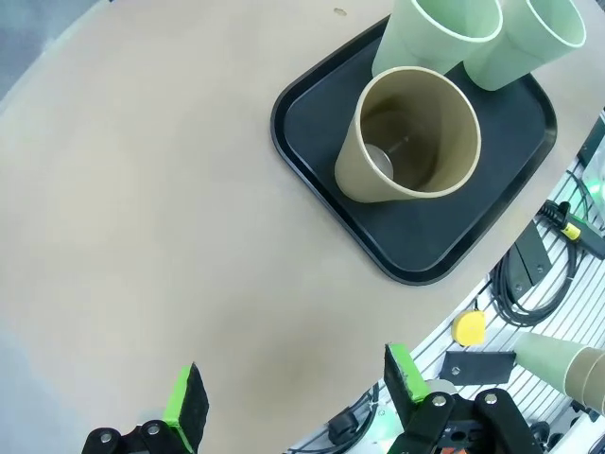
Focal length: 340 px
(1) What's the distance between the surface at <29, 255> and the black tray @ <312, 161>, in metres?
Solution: About 0.368 metres apart.
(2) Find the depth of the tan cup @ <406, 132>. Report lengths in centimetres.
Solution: Roughly 30.8 centimetres.
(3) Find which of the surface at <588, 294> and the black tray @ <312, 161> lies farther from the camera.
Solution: The surface at <588, 294> is more distant.
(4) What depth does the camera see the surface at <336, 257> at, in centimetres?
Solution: The surface at <336, 257> sits about 35.5 centimetres away.
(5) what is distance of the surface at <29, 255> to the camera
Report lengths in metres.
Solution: About 0.335 metres.
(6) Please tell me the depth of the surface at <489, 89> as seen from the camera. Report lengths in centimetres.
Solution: About 35.3 centimetres from the camera.
